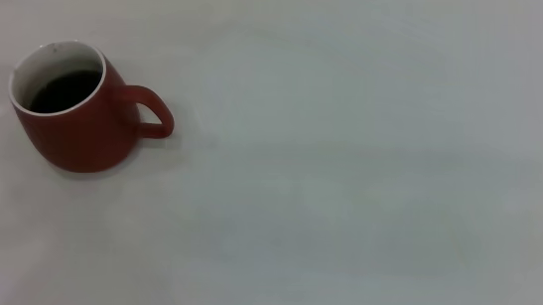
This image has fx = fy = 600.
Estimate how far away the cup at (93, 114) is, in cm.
52.1
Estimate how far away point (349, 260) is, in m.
0.527
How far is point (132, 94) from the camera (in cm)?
52.7
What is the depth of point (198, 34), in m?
0.660
